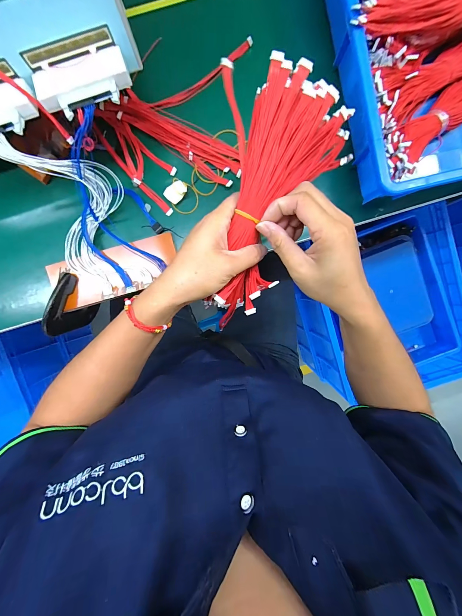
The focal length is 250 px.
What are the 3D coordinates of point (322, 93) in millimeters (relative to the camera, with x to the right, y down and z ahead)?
(82, -193, 223)

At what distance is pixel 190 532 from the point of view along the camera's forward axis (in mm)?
163

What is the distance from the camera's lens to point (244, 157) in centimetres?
24.0

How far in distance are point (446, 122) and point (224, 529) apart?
21.62 inches

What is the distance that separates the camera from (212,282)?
0.791 feet

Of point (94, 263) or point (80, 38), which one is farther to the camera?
point (94, 263)

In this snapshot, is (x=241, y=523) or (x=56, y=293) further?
(x=56, y=293)

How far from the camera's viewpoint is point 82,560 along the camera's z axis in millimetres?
155

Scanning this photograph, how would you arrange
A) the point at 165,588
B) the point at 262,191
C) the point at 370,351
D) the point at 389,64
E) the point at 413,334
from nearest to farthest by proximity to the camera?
the point at 165,588
the point at 262,191
the point at 370,351
the point at 389,64
the point at 413,334

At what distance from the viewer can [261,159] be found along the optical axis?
23.5cm

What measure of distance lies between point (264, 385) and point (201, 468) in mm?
102

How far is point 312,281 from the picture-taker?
24.3 centimetres

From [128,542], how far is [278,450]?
4.82 inches

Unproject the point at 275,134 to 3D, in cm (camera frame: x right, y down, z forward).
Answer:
(4.1, -16.0, 22.9)

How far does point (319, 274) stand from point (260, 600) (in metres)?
0.231

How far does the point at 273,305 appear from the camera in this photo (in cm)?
58.4

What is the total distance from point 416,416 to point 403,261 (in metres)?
0.545

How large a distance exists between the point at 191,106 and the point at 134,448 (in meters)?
0.457

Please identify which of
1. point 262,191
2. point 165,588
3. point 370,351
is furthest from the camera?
point 370,351

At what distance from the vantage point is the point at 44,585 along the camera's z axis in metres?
0.148

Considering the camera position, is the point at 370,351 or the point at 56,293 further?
the point at 56,293

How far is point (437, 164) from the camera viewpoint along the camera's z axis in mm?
397

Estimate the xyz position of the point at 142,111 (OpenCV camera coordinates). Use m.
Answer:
(-0.130, -0.288, 0.364)
